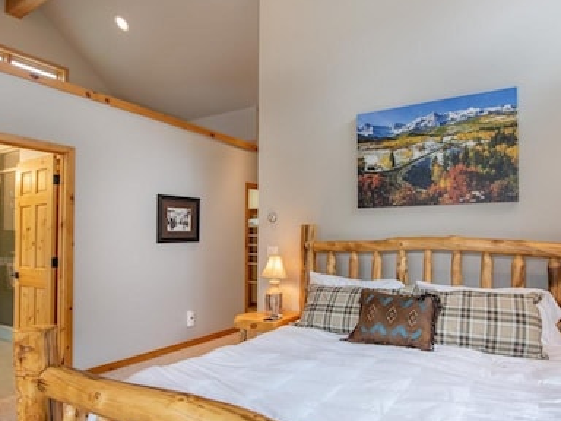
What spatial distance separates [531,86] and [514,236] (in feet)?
3.16

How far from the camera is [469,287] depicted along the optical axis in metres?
2.54

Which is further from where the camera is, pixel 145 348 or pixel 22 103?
pixel 145 348

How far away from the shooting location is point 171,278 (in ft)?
14.7

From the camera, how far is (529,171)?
2481 mm

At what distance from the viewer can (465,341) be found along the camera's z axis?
207 cm

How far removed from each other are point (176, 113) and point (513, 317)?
537cm

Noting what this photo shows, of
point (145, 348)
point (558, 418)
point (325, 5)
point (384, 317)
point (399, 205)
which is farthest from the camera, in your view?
point (145, 348)

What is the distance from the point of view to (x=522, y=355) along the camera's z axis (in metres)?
1.92

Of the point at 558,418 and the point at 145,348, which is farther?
the point at 145,348

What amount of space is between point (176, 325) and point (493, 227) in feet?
11.3

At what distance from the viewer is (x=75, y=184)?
372cm

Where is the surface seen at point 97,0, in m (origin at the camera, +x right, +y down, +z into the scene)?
(-2.05, -2.35, 4.80)

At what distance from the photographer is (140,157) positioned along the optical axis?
423 centimetres

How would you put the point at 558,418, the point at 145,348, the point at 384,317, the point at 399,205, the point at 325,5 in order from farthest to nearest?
the point at 145,348 → the point at 325,5 → the point at 399,205 → the point at 384,317 → the point at 558,418

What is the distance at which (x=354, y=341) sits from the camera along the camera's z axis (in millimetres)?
2239

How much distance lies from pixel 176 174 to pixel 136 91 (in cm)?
200

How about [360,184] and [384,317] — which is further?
[360,184]

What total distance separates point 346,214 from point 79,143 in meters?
2.51

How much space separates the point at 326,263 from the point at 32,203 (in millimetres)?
2895

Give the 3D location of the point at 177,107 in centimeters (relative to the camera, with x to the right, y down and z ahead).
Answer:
(-148, -148, 601)

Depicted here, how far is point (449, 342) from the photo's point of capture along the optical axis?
210cm

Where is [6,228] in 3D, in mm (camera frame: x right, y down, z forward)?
(-3570, 265, 5435)
